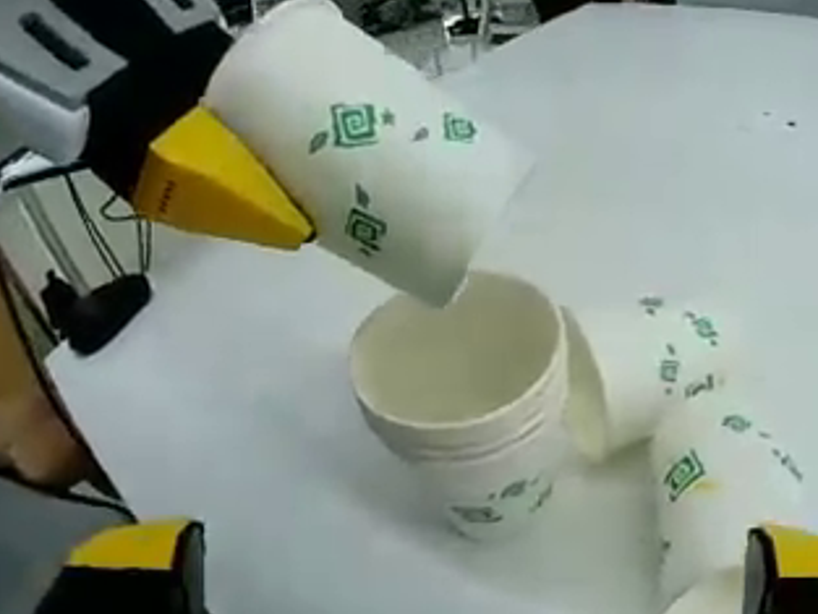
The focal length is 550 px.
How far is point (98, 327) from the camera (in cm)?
39.9
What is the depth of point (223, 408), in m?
0.318
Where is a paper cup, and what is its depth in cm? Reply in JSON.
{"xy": [401, 181], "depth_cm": 13.6}
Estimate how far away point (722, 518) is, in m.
0.146
